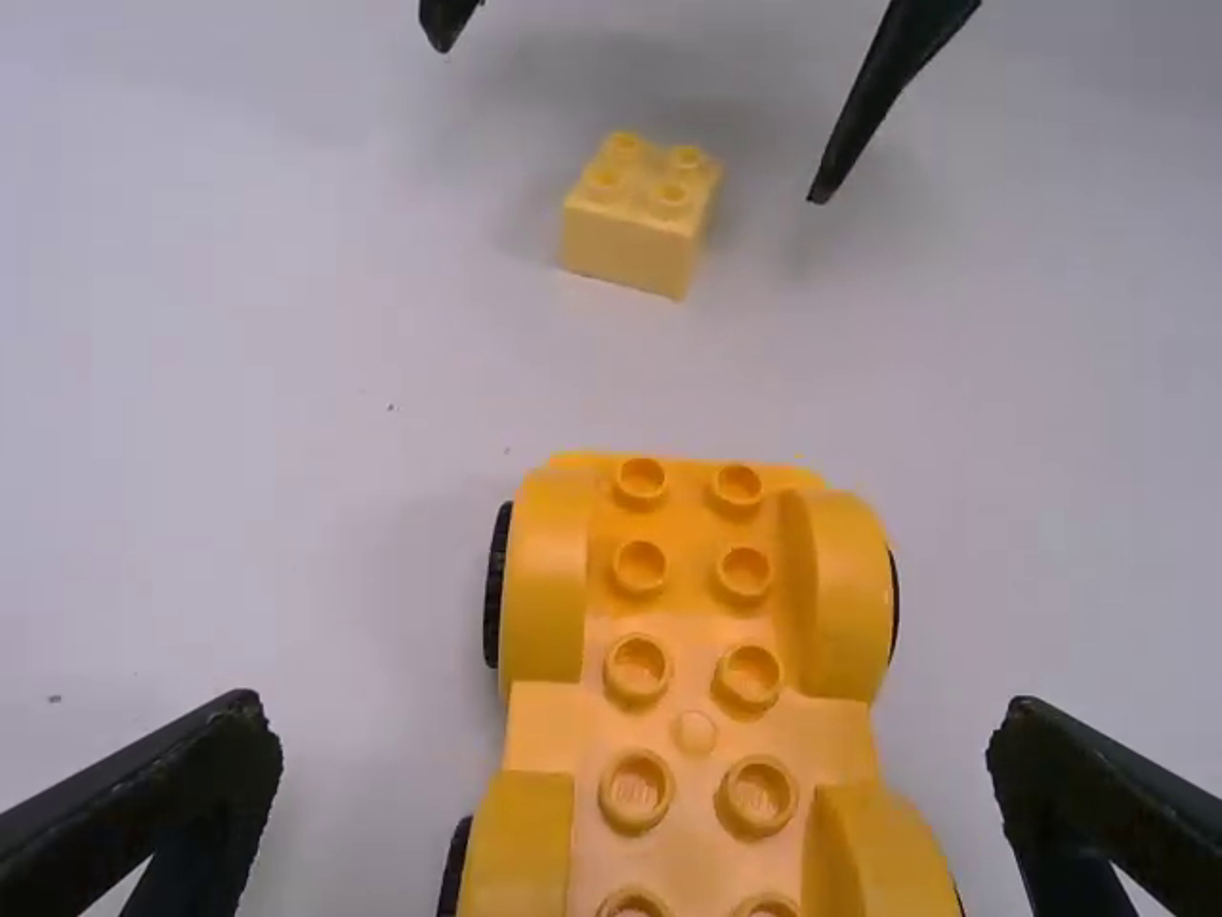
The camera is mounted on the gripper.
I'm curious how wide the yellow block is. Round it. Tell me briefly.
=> Around 3 centimeters across.
